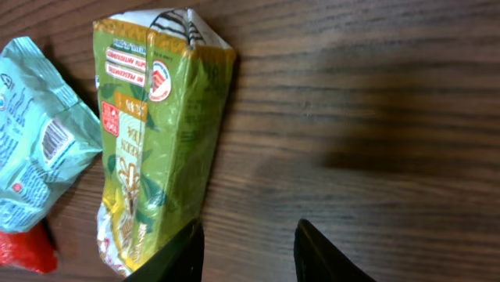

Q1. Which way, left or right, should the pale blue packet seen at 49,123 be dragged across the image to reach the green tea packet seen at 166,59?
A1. Right

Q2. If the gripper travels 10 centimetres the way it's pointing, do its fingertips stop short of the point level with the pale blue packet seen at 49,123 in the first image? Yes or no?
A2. No

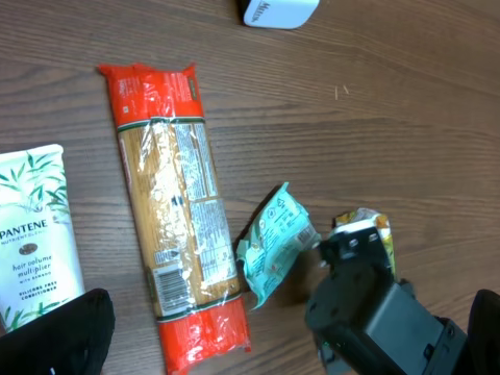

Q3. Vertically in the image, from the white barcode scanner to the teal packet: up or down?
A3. Down

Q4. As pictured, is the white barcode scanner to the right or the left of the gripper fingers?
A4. Left

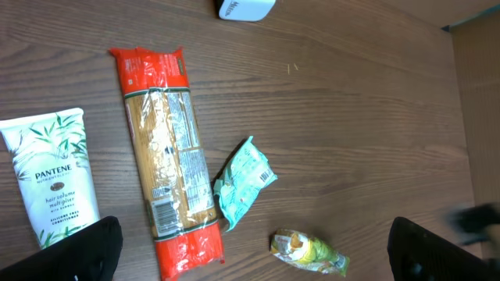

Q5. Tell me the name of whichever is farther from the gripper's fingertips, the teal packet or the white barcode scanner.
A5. The white barcode scanner

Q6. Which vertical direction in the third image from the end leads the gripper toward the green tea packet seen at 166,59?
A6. Up

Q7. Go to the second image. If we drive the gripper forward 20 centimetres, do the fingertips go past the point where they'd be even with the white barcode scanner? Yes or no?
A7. No

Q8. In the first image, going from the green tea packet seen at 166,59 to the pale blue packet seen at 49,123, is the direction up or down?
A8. Down

